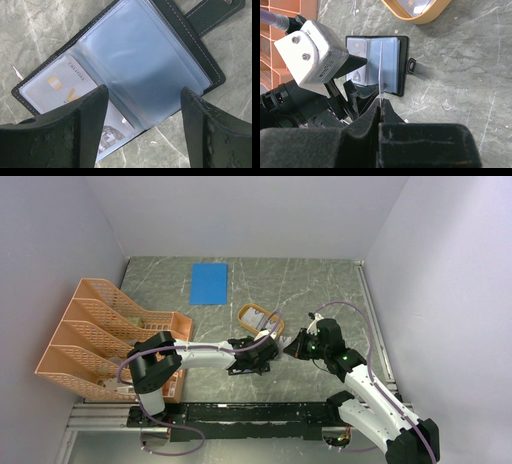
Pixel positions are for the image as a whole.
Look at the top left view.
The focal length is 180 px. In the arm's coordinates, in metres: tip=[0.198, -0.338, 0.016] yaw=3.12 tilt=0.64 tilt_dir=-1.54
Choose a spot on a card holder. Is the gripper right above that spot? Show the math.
Card holder: pixel (150, 45)
Spot straight below the gripper: (144, 88)
Error right in the picture ≈ 0.005 m
Error up in the picture ≈ 0.036 m
Picture right, in the arm's axes = (cos(yaw), sin(yaw)) = (cos(3.12), sin(3.12)) = (-1.000, 0.022)
Picture up, in the arm's axes = (-sin(yaw), cos(yaw)) = (-0.022, -1.000)
Move = error right * picture right + error up * picture up = 0.005 * (-1.000, 0.022) + 0.036 * (-0.022, -1.000) = (-0.006, -0.036) m
Goal = tip + move = (0.198, -0.338) + (-0.006, -0.036) = (0.192, -0.374) m
Length of the move = sqrt((-0.006)^2 + (-0.036)^2) = 0.036 m
Lined up (within 0.02 m)? 0.036 >= 0.02, so no
